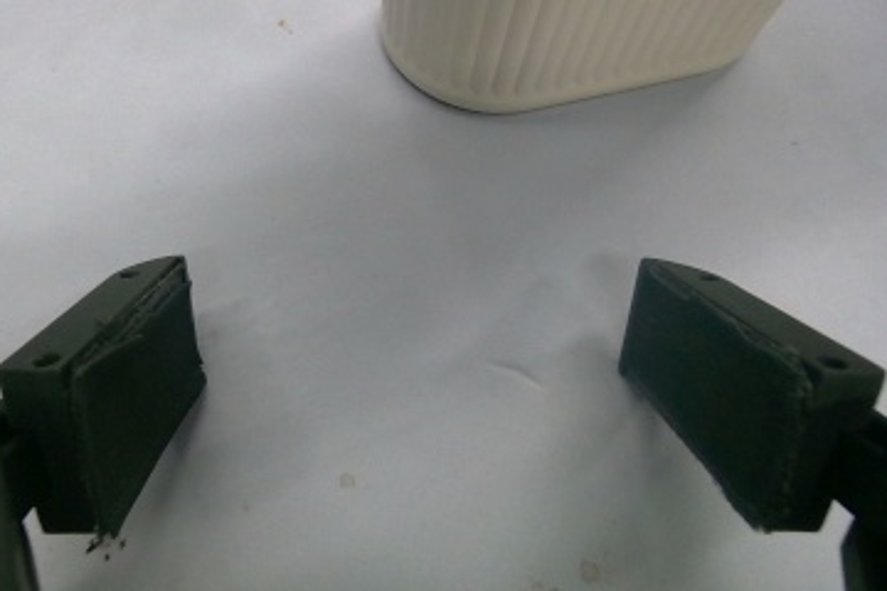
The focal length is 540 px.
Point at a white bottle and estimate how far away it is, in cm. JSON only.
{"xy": [501, 55], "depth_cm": 11.3}
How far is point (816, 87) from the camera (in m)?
0.134
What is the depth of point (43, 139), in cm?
12.3
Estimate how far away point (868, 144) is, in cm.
12.7
